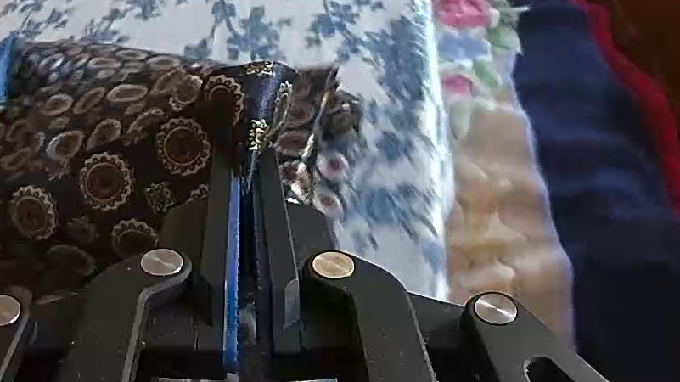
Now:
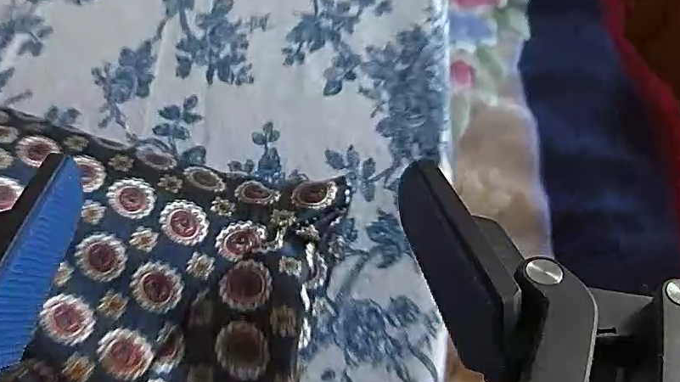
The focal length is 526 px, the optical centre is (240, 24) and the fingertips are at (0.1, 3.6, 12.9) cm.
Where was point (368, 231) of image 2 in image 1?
[375, 142]
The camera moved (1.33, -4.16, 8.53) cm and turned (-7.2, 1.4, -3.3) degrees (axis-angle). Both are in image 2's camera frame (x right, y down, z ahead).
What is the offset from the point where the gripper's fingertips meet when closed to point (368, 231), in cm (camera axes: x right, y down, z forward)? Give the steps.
Same point in image 1: (375, 142)
Lens distortion: noticeable, but triangulation still works here
With the camera's turn undone = (375, 142) rotated by (7.2, -1.4, 3.3) degrees = (354, 81)
Disparity in y = 81 - 231 = -150 px
Pixels from centre = 81 - 24 = 57 px
Depth = (focal length · move down - pixels from centre · move ahead) / disparity = (526 · (-4.16) - 57 · 8.53) / (-150) = (-2188.16 - 486.21) / (-150) = -2674.37 / (-150) = 17.8 cm
Right of the camera ≈ 4.8 cm
Down from the camera ≈ 7.6 cm
From the fingertips = (right, down, depth) - fingertips = (4.8, 7.6, 17.8) - (0.1, 3.6, 12.9) = (4.7, 4.0, 4.9) cm
Would closing now pinch that exact spot? no
